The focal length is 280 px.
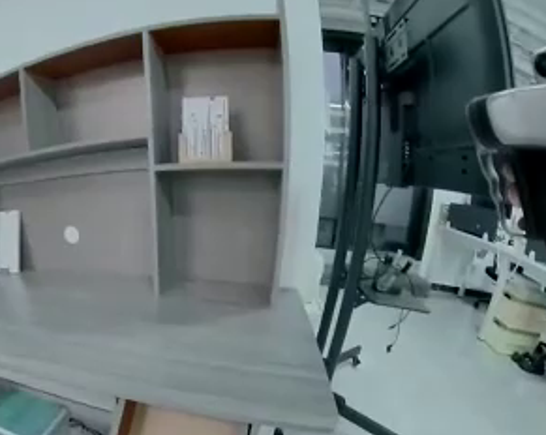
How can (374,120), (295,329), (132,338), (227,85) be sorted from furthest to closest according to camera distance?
1. (374,120)
2. (227,85)
3. (295,329)
4. (132,338)

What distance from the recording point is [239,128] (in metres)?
0.689

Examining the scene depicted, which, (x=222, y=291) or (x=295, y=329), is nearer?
(x=295, y=329)

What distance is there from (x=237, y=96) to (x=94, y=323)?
1.909ft

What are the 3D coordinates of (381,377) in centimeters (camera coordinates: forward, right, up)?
(157.4, 70.1, -86.5)

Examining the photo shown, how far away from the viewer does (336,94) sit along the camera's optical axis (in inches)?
134.86

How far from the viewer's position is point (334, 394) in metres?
1.210

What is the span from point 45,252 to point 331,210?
10.406 feet

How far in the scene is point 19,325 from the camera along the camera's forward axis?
1.133ft

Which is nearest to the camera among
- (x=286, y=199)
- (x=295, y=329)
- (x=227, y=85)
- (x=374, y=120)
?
(x=295, y=329)

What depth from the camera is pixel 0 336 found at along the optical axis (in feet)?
0.979

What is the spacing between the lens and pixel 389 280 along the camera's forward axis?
1143 mm

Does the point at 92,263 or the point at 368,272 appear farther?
the point at 368,272

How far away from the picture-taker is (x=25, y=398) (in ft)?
1.744

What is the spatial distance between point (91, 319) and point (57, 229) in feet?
1.355

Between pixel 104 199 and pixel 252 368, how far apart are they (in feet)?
1.890

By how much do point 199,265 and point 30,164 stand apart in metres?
0.551

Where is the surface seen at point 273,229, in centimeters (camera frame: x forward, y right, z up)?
(70.7, 0.0, -2.8)

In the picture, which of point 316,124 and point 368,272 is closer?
point 316,124

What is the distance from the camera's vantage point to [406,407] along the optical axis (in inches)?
52.46

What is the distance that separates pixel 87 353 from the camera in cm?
31.4

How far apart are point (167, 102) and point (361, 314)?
230.8 centimetres

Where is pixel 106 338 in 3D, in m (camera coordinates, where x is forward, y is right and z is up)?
(0.365, -0.256, -0.184)
